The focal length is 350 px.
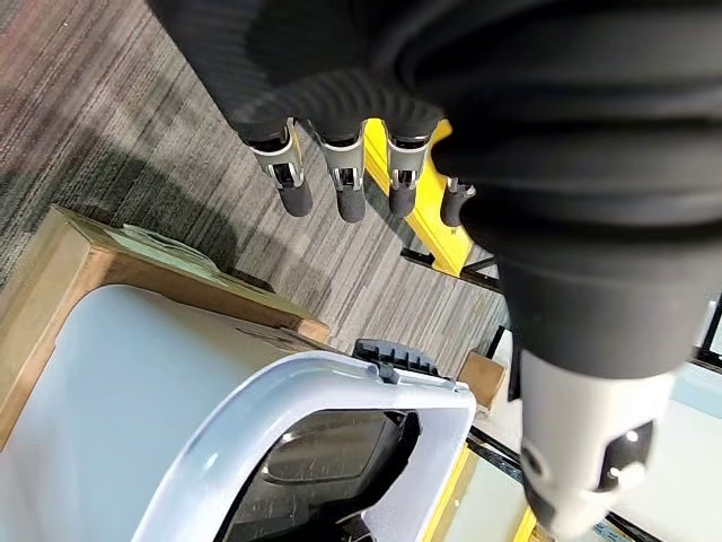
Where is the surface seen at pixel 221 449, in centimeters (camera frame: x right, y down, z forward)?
(-6.0, 6.4, 14.3)

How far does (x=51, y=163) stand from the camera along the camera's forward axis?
41.3cm

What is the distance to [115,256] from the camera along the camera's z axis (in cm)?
34.6

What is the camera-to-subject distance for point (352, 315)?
0.939 metres

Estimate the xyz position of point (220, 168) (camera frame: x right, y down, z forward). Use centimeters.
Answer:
(-23.6, -19.4, 56.3)

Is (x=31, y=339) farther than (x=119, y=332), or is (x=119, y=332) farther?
(x=31, y=339)

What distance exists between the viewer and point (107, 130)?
44.3 centimetres

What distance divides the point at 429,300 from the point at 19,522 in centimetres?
112.7

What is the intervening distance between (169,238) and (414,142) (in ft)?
1.680

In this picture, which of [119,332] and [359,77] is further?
[119,332]

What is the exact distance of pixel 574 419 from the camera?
67mm

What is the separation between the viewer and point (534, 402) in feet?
0.237

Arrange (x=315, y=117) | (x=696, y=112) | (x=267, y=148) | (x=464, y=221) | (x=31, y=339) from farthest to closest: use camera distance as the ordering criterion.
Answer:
(x=31, y=339)
(x=267, y=148)
(x=315, y=117)
(x=464, y=221)
(x=696, y=112)

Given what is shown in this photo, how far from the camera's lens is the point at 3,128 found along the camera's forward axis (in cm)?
37.5

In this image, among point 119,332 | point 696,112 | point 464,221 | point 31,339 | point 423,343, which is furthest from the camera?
point 423,343

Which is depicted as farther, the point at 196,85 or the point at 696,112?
the point at 196,85

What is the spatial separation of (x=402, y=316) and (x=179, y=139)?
2.630 ft

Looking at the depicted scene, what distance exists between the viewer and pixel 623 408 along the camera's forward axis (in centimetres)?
6.2

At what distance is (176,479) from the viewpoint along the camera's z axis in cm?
13.8

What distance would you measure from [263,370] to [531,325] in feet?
0.426

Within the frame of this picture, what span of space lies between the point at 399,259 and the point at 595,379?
995mm

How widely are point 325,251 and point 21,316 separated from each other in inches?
20.51

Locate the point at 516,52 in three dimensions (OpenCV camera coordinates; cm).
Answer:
(1.9, -3.0, 4.5)
